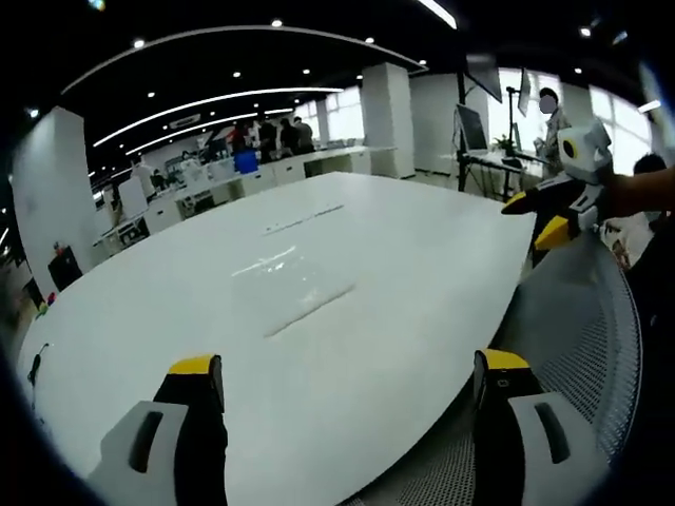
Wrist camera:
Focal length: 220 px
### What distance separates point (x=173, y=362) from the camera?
Approximately 0.242 metres.

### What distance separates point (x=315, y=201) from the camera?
Approximately 0.851 metres.

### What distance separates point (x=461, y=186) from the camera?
Approximately 1.035 metres.

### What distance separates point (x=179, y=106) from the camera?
Approximately 2.935 metres.

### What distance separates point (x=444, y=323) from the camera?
Approximately 0.284 metres.

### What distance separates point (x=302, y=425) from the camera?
Approximately 0.181 metres.

